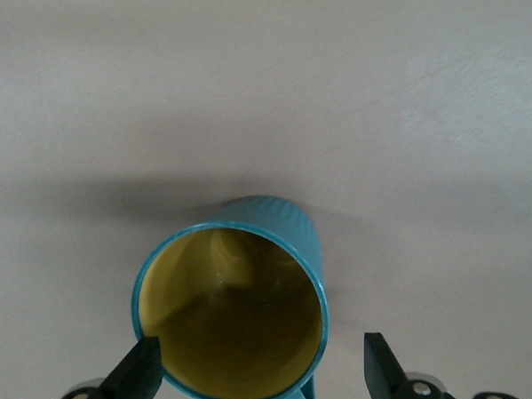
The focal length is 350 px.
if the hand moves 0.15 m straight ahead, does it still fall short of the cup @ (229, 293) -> Nope.
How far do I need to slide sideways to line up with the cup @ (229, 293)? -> Left: 2.5 cm.
